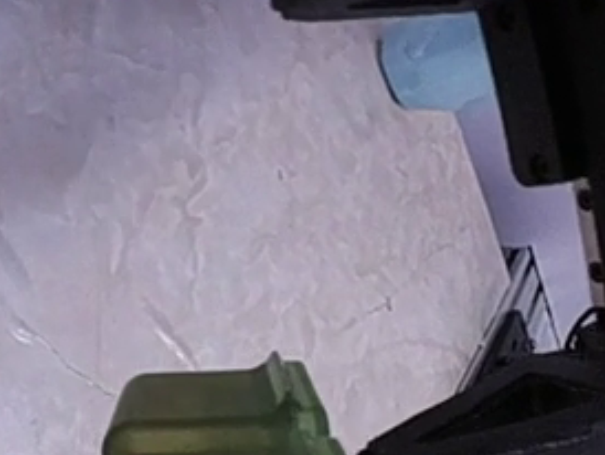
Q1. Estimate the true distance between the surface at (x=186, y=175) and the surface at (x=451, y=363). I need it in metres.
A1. around 0.284 metres

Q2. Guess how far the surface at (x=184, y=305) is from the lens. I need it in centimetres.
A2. around 31.8 centimetres

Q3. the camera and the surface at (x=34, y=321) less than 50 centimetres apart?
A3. yep

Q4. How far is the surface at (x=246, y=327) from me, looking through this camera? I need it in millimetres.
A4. around 350 millimetres

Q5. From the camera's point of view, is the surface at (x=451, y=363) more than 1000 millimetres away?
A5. nope

